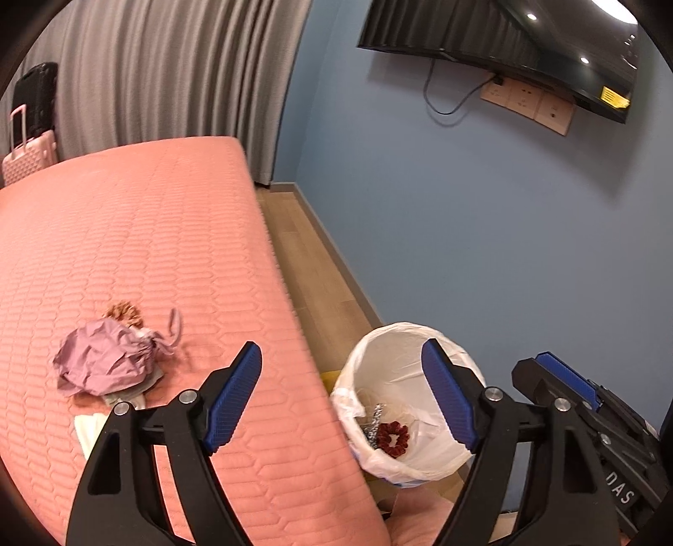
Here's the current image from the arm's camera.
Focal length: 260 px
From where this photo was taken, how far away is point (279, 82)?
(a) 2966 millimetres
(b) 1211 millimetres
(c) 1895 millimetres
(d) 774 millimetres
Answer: b
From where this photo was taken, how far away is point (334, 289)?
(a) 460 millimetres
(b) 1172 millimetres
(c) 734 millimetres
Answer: b
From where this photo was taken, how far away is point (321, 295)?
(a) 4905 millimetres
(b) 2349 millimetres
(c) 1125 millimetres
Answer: c
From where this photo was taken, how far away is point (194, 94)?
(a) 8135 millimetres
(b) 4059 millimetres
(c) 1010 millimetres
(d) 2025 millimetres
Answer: c
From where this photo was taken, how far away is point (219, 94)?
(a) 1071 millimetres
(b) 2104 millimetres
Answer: a
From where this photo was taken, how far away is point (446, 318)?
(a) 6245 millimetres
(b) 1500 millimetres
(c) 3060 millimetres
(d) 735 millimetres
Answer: d
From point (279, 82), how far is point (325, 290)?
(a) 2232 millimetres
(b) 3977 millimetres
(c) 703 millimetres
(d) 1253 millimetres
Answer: d
